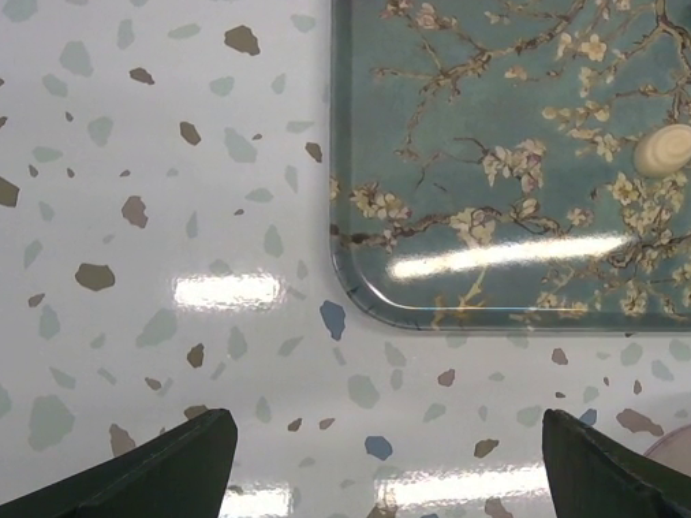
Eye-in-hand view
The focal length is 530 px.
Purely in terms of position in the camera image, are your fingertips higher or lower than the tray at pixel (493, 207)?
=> lower
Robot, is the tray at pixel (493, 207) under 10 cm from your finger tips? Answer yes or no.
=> no
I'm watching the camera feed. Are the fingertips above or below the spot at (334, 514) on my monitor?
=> above
